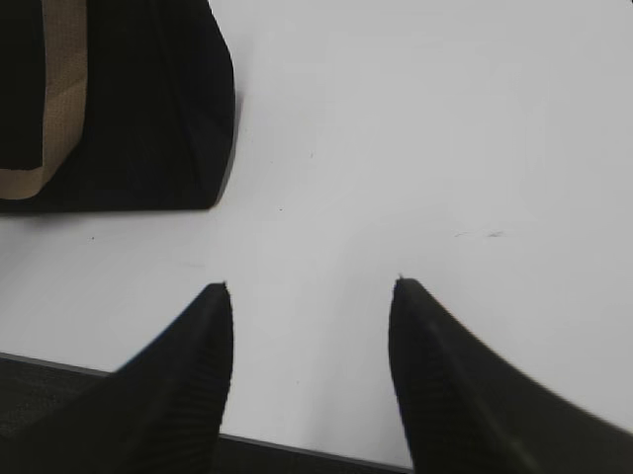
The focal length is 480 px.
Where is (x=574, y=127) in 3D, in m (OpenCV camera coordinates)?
(0.246, -0.088, 0.470)

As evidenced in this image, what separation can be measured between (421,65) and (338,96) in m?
0.10

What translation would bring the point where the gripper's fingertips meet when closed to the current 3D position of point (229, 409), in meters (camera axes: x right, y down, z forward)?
(-0.058, 0.103, 0.207)

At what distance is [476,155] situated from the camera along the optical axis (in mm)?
452

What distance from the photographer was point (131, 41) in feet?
1.02

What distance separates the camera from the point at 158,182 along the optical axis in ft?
1.26

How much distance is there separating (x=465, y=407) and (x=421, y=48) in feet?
1.72

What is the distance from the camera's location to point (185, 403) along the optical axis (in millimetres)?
80

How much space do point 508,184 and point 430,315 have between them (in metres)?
0.37

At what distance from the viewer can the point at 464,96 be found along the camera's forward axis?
19.54 inches

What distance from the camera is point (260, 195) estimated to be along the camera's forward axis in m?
0.43

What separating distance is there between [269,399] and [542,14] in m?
0.53

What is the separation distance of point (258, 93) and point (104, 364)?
0.968 ft

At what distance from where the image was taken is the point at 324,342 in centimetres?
35.3

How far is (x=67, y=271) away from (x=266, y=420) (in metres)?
0.20

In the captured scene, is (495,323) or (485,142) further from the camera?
(485,142)

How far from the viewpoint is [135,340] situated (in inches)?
14.02

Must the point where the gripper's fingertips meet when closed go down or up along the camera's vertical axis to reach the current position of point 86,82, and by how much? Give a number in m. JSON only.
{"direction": "up", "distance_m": 0.117}

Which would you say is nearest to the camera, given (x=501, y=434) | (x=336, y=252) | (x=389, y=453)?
(x=501, y=434)

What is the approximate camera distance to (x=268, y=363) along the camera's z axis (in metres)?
0.34

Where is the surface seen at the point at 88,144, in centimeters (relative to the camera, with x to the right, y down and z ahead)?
(-16.9, -5.5, 35.9)

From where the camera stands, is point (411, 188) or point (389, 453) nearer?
point (389, 453)

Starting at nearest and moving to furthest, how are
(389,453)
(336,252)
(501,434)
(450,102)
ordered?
(501,434) → (389,453) → (336,252) → (450,102)

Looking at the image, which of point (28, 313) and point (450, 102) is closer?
point (28, 313)

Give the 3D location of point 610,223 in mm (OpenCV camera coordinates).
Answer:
(244, 4, 409)

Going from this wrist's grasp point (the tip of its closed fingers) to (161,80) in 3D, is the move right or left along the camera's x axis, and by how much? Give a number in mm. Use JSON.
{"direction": "left", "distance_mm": 104}

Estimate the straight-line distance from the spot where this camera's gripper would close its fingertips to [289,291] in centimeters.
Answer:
25.8
